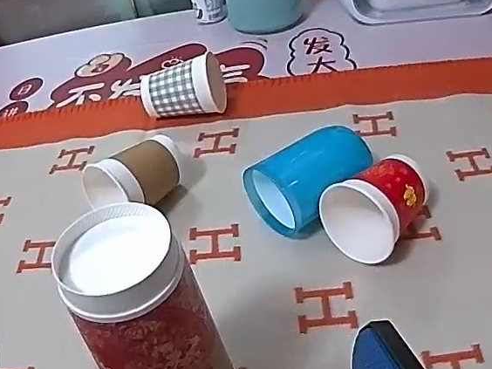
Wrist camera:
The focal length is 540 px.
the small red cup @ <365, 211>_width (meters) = 0.063
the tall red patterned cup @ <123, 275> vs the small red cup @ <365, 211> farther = small red cup
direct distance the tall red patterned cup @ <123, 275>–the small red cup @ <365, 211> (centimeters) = 24.0
